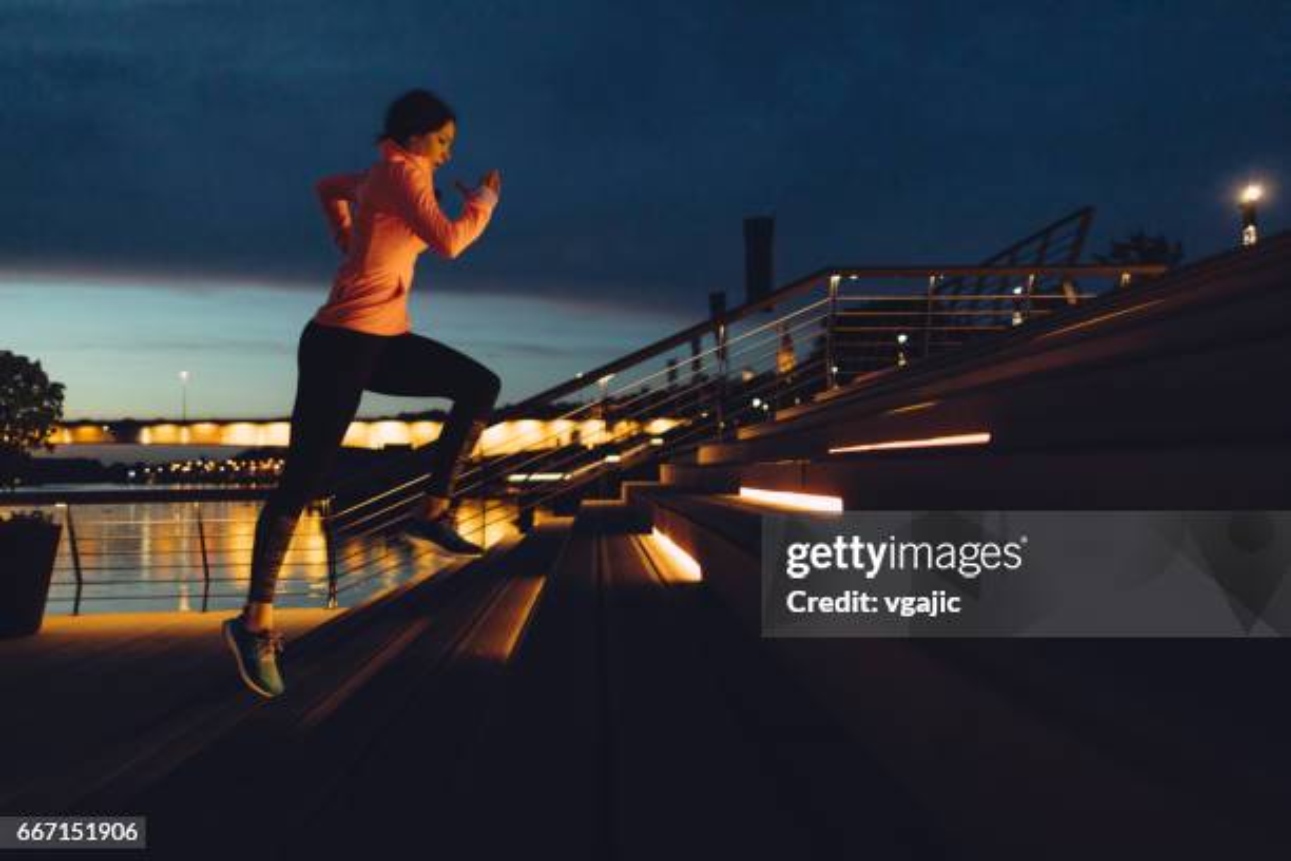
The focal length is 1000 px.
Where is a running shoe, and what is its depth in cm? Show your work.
Position in the image: (256, 657)
Endpoints: (235, 617), (277, 695)
Apparent size = √((277 - 235)² + (695 - 617)²) = 89 px
Actual size ≈ 24.0 cm
Distance = focal length × actual size / apparent size = 1000 × 24.0 / 89 = 269.7 cm
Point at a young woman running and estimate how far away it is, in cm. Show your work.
Position in the image: (372, 353)
Endpoints: (275, 695), (444, 104)
Apparent size = √((444 - 275)² + (695 - 104)²) = 615 px
Actual size ≈ 164.5 cm
Distance = focal length × actual size / apparent size = 1000 × 164.5 / 615 = 267.5 cm
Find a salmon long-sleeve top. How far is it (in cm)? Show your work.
Position in the image: (389, 237)
Endpoints: (342, 328), (429, 161)
Apparent size = √((429 - 342)² + (328 - 161)²) = 188 px
Actual size ≈ 50.0 cm
Distance = focal length × actual size / apparent size = 1000 × 50.0 / 188 = 266.0 cm
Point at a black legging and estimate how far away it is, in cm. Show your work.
Position in the image: (338, 408)
Endpoints: (249, 591), (448, 347)
Apparent size = √((448 - 249)² + (591 - 347)²) = 315 px
Actual size ≈ 84.2 cm
Distance = focal length × actual size / apparent size = 1000 × 84.2 / 315 = 267.3 cm
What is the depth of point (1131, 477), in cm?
186.7
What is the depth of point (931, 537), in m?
2.15
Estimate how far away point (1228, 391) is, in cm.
195.9
